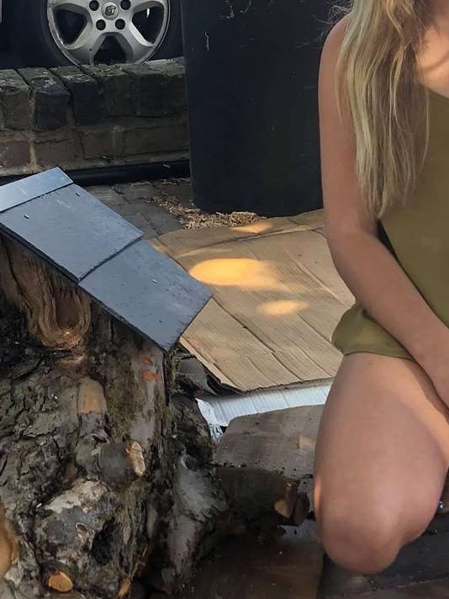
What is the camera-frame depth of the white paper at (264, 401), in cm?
328.1
